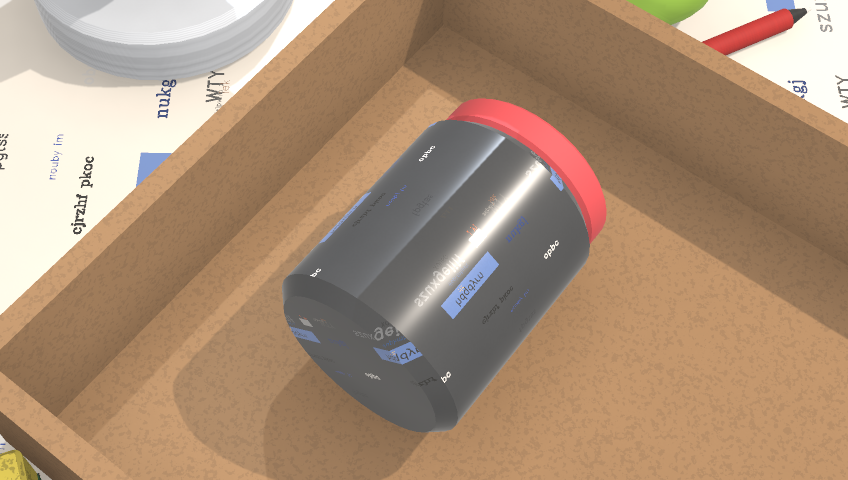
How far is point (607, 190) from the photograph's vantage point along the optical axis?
0.562m

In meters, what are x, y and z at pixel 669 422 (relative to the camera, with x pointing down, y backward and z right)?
(0.077, -0.504, 0.103)

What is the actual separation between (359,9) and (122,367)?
18.6cm

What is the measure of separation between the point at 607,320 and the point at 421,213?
121mm

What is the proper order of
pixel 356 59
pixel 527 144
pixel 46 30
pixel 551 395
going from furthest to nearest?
pixel 46 30 → pixel 356 59 → pixel 551 395 → pixel 527 144

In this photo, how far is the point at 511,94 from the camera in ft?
1.936

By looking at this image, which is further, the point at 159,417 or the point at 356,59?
the point at 356,59

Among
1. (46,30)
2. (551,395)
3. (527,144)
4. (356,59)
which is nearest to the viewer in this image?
(527,144)

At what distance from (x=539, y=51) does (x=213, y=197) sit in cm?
17.5

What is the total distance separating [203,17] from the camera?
571 millimetres

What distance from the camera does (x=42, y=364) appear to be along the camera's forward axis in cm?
46.9

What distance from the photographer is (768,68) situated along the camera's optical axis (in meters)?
0.604

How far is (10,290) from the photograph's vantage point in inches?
21.06

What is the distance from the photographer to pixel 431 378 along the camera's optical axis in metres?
0.437

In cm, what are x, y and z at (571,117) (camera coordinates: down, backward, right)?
(-6.0, -58.4, 7.2)

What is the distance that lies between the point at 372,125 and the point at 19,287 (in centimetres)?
17.9

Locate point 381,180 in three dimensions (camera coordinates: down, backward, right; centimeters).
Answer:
(-2.4, -48.0, -1.7)

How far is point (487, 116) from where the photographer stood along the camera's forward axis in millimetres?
483

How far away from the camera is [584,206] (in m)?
0.482

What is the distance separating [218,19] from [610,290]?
0.225m

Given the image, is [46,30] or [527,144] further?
[46,30]

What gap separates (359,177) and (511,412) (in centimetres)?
13.6
